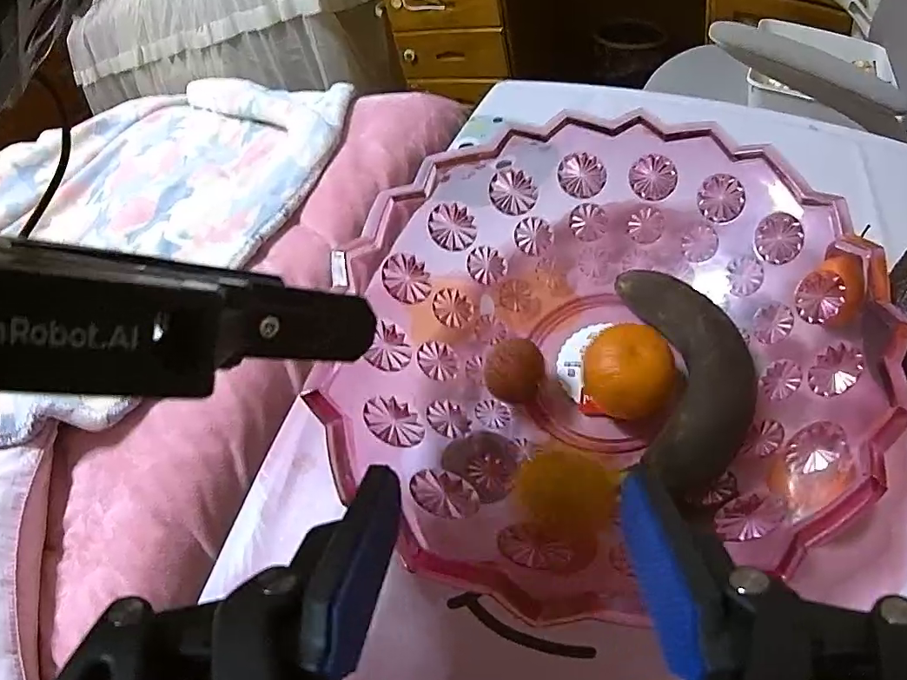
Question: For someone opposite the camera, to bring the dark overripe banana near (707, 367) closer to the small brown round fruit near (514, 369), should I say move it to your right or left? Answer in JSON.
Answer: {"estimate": "right"}

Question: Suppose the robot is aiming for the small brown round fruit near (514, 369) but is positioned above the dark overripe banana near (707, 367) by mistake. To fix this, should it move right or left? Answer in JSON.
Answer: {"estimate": "left"}

